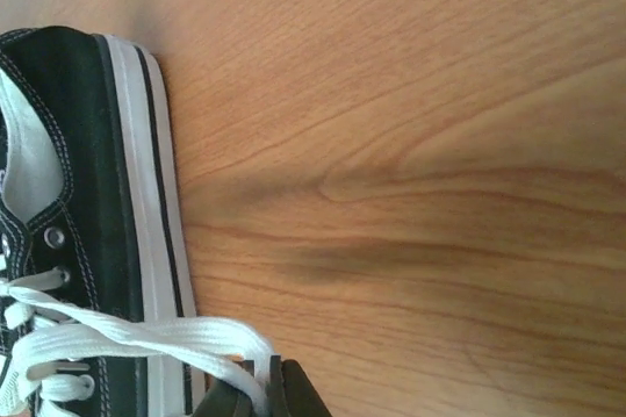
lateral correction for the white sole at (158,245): Left.
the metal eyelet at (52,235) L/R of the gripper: Left.
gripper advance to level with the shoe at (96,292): 7.6 centimeters.
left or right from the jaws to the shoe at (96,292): Left.
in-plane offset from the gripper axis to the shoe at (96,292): 6.5 centimeters left, then 3.0 centimeters down.
